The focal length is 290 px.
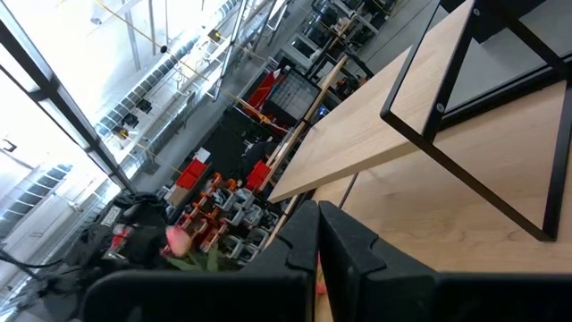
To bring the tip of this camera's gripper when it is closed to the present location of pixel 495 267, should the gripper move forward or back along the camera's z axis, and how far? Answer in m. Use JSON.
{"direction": "forward", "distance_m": 0.156}

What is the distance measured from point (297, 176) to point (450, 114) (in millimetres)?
265

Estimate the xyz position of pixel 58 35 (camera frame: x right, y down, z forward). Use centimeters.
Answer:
(-178.1, -99.1, 224.3)

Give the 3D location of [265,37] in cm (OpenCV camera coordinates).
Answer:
(-29.1, -170.0, 392.7)

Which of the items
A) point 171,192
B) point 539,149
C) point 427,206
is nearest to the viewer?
point 539,149

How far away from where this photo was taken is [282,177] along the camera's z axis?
0.58 meters

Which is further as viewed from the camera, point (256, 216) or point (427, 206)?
point (256, 216)

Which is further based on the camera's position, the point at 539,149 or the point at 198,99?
the point at 198,99

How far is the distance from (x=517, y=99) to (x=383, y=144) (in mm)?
252

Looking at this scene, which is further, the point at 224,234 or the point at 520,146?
the point at 224,234

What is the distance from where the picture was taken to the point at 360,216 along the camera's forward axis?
1.777 ft

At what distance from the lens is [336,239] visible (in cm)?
7.5

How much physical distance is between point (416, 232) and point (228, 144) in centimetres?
368.8

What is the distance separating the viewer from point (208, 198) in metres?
2.26

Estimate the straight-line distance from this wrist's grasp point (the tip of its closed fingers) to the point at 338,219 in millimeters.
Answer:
25

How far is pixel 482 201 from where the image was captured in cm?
32.6

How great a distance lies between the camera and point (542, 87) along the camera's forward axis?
0.35 m

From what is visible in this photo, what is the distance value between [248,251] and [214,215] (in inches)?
15.34

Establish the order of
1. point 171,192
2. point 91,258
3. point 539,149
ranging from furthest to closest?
point 171,192, point 91,258, point 539,149

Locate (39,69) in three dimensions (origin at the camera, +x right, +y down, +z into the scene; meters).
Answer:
(-1.413, -0.533, 1.645)

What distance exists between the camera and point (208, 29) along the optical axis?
3768 millimetres

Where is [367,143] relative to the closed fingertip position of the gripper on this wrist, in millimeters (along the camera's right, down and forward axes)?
(72, -38, 189)

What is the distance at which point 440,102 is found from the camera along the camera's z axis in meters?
0.23

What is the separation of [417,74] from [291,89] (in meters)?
2.44

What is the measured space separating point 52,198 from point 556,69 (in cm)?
411.3

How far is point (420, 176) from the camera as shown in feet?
1.49

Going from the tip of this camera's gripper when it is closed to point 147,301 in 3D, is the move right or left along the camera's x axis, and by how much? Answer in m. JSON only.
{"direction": "left", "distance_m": 0.027}
